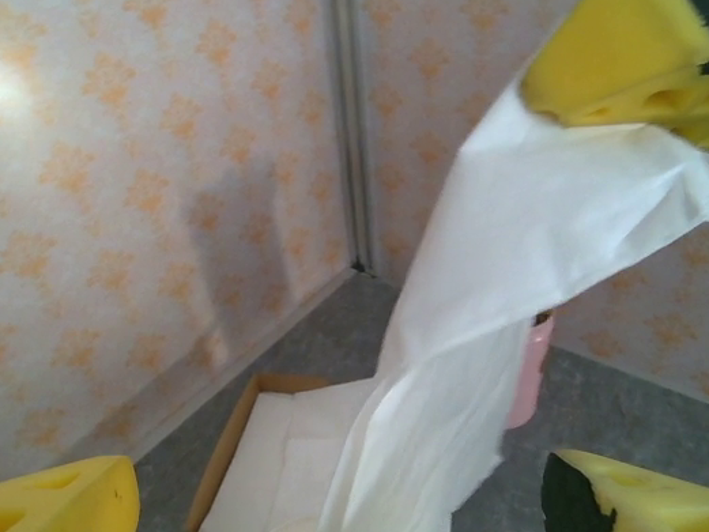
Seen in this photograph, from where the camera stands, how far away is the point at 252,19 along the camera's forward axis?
25.30 inches

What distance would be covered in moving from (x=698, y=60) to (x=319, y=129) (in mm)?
714

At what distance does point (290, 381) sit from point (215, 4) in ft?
1.464

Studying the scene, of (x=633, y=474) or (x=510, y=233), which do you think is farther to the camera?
(x=510, y=233)

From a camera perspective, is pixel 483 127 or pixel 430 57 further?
pixel 430 57

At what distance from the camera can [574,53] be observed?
131 mm

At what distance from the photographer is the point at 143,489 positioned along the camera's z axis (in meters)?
0.602

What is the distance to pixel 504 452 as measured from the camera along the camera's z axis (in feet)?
2.012

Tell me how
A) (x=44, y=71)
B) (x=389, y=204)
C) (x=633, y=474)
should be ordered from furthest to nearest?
(x=389, y=204) → (x=44, y=71) → (x=633, y=474)

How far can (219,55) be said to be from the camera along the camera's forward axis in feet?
2.032

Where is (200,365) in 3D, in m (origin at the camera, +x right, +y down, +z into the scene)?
(-0.216, 0.139, 0.736)

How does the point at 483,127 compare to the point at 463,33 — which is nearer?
the point at 483,127

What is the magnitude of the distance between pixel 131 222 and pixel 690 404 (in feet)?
2.259

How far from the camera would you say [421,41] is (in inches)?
27.85

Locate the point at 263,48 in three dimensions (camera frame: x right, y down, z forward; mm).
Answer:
(-114, -272, 670)

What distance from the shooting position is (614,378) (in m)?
0.691

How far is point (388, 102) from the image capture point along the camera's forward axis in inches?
30.95

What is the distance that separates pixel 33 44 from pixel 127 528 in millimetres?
503

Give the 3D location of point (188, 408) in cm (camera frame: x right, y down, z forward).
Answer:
(-22.5, 19.4, 71.0)

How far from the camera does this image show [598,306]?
2.475ft

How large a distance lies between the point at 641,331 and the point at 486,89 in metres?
0.383

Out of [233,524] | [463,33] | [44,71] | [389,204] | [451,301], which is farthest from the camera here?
[389,204]

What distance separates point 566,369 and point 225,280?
47.1cm
